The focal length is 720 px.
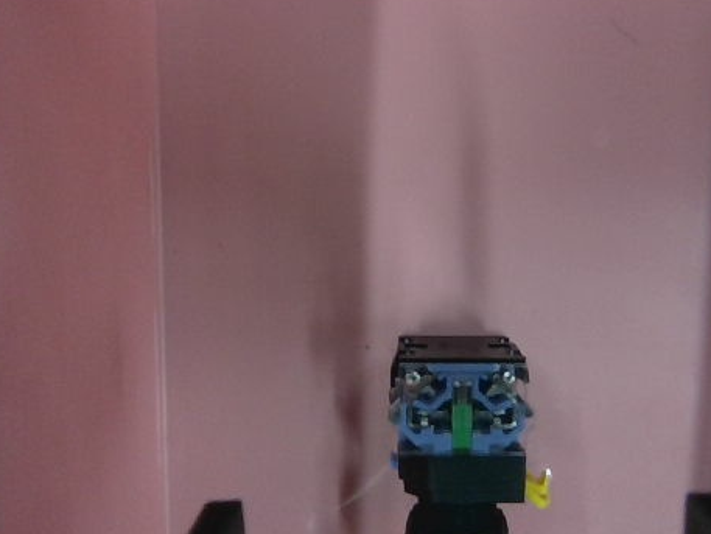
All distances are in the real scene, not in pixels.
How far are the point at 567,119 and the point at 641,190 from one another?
3.0 centimetres

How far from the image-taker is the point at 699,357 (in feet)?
0.679

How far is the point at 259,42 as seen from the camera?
0.197 metres

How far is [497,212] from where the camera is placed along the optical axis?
20.2cm

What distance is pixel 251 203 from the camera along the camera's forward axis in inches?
8.03

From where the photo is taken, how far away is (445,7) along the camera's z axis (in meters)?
0.193

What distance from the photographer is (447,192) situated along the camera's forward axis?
20.2cm

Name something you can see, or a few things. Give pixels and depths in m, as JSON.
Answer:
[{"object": "button", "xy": [461, 478], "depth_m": 0.182}]

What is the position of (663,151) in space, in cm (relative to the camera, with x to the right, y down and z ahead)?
(8.7, -3.2, 19.7)

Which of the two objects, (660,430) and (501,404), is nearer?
(501,404)

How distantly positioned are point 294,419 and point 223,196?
0.222ft

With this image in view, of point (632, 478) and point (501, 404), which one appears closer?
point (501, 404)

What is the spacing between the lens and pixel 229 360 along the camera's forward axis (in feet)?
0.694

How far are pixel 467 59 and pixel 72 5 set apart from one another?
3.88 inches

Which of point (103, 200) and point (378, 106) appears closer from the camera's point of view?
point (103, 200)

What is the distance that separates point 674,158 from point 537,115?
0.041m

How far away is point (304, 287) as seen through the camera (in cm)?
20.7

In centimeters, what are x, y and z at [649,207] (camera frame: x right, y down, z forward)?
(8.4, -1.7, 20.0)
